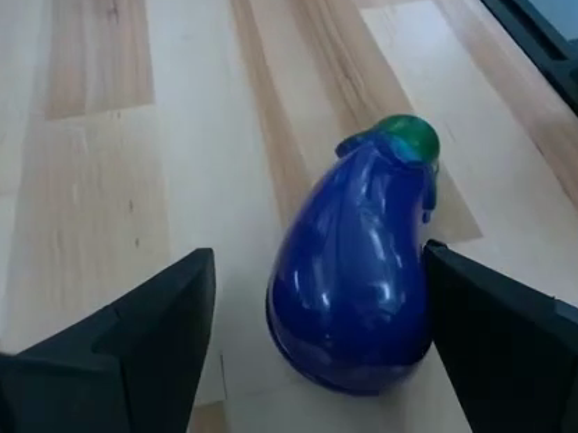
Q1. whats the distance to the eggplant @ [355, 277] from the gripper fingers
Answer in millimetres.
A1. 21 mm

